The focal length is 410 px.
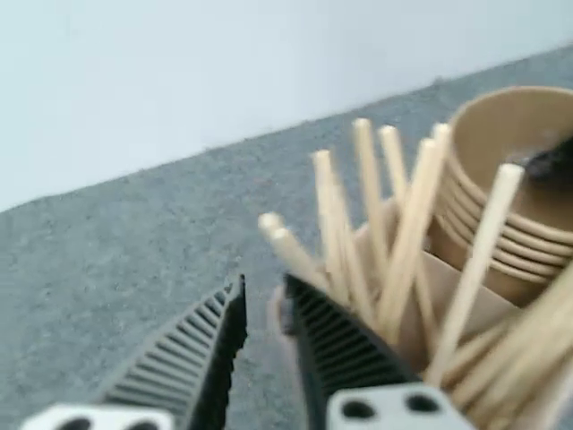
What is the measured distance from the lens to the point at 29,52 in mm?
371

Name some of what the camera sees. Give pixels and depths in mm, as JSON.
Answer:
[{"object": "pale wall", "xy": [180, 73], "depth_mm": 401}]

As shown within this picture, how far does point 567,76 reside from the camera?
0.486 m

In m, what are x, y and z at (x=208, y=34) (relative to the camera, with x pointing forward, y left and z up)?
(0.399, 0.068, 0.172)

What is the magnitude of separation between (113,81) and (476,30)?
395mm

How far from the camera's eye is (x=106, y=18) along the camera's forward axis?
377 millimetres

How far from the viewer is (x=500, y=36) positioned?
473 mm

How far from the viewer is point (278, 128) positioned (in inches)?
17.61

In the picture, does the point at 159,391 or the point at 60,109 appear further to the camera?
the point at 60,109

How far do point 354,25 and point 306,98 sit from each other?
88 millimetres

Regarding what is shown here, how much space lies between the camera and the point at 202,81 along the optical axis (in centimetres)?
41.0

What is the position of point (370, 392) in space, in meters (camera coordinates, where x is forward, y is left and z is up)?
(0.076, -0.017, -0.034)

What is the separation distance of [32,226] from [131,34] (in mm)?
200

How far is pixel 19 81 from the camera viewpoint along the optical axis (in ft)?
1.219

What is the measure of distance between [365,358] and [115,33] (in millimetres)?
391

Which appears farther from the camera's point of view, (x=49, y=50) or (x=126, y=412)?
(x=49, y=50)

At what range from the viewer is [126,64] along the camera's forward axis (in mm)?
385
